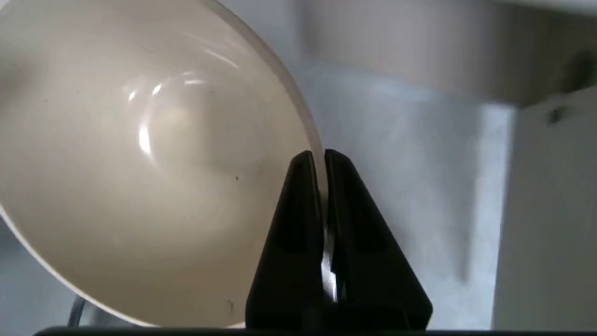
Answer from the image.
Q: How far is point (418, 51) from point (581, 261)?
Options: 39.4 cm | 76.0 cm
A: 39.4 cm
Q: What is the depth value of point (581, 261)?
Options: 36.0 cm | 62.0 cm
A: 36.0 cm
Q: In this picture, how far from the camera is point (548, 204)?
Options: 92.2 cm | 202.6 cm | 19.1 cm | 42.0 cm
A: 42.0 cm
Q: Which is the more distant of point (536, 90) and point (502, 114)?
Options: point (536, 90) | point (502, 114)
A: point (502, 114)
